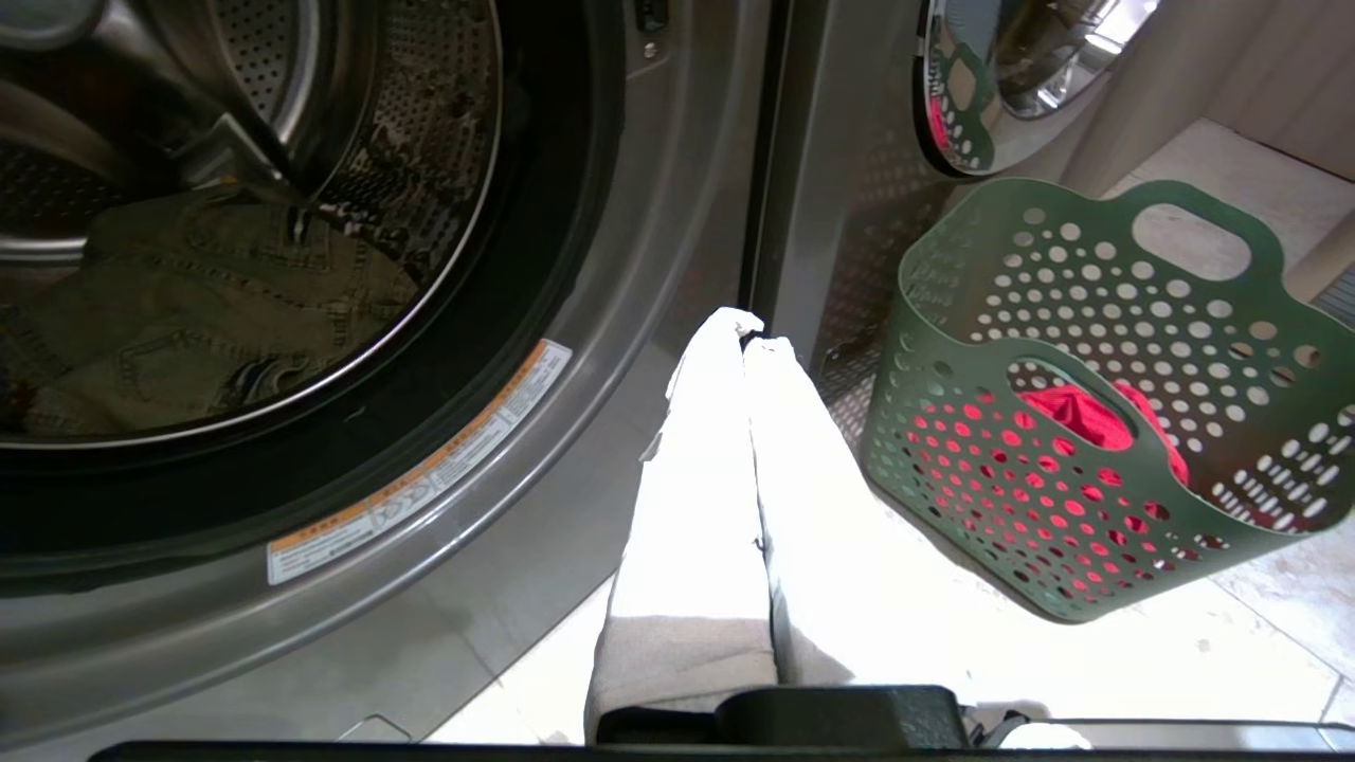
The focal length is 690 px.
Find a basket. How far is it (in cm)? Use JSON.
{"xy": [1042, 305], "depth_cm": 78.1}
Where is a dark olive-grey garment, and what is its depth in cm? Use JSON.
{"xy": [223, 297], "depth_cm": 54.4}
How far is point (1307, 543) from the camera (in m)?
0.784
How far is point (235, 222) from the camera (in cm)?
55.8
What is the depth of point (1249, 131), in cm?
125.9
